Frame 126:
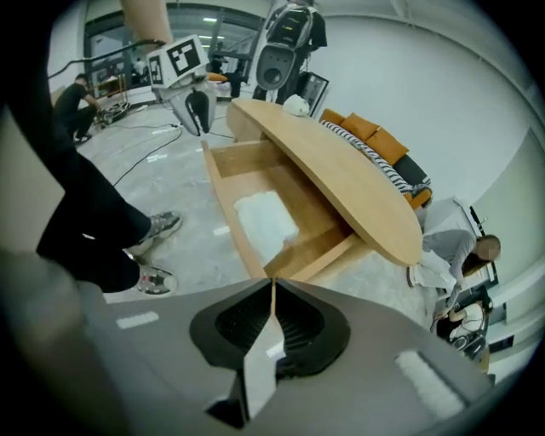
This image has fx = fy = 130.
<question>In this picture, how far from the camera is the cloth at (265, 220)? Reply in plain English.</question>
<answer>Along the camera's viewing axis, the cloth at (265, 220) is 20.0cm out.</answer>
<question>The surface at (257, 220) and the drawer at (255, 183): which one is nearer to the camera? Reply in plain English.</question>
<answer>Of the surface at (257, 220) and the drawer at (255, 183), the shallower in depth is the surface at (257, 220).</answer>
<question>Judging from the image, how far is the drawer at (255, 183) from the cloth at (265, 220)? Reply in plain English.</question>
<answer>As the crow flies, the drawer at (255, 183) to the cloth at (265, 220) is 15.5cm.</answer>
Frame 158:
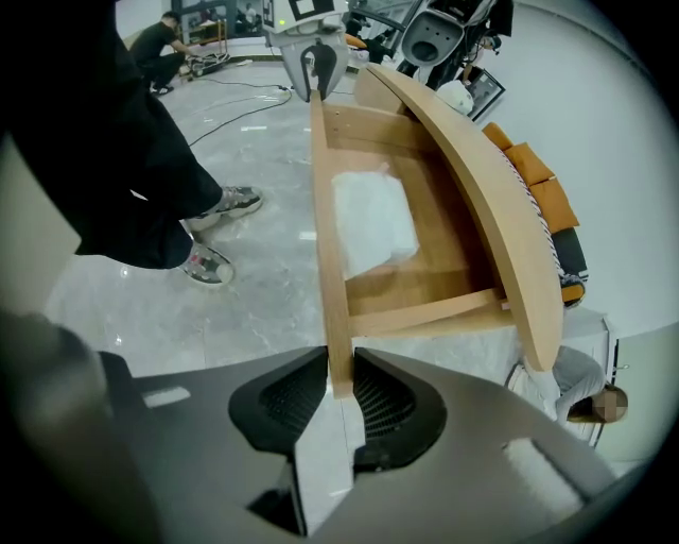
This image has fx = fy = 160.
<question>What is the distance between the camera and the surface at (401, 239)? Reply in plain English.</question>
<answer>The camera is separated from the surface at (401, 239) by 14.3cm.</answer>
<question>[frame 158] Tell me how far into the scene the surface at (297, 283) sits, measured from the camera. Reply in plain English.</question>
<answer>The surface at (297, 283) appears at a camera distance of 47.9cm.</answer>
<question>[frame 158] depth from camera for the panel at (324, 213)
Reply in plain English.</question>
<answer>The camera is separated from the panel at (324, 213) by 12.3cm.</answer>
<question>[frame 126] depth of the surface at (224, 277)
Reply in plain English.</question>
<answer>The surface at (224, 277) is at a depth of 45.4cm.</answer>
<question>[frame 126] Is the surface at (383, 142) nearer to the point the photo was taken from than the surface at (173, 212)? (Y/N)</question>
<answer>N.</answer>
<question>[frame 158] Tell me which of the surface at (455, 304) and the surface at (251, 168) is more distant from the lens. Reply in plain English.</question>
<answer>Of the surface at (455, 304) and the surface at (251, 168), the camera is farther from the surface at (251, 168).</answer>
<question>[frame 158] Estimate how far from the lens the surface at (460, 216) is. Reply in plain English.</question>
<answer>From the lens, the surface at (460, 216) is about 22.2cm away.</answer>
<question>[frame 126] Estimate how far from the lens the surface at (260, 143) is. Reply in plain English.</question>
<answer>Measured from the camera, the surface at (260, 143) is 31.5cm away.</answer>
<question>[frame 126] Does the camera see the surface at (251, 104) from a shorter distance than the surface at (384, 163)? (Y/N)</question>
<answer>Y.</answer>
